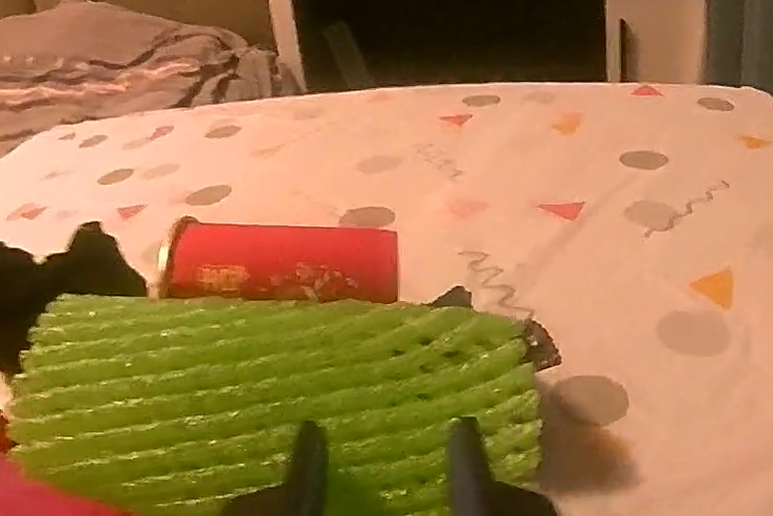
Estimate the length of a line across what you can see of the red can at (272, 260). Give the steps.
Actual size ~ 8.3 cm
Opposite edges: (163, 257), (399, 264)
Size in pixels = sqrt((399 - 163)**2 + (264 - 257)**2) = 236 px
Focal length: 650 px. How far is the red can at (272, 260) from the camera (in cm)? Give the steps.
Depth = focal length * actual size / size in pixels = 650 * 8.3 / 236 = 22.9 cm
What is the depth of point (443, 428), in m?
0.13
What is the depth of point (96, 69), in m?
1.42
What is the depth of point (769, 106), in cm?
45.9
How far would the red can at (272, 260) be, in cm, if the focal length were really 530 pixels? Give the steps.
Depth = focal length * actual size / size in pixels = 530 * 8.3 / 236 = 18.6 cm
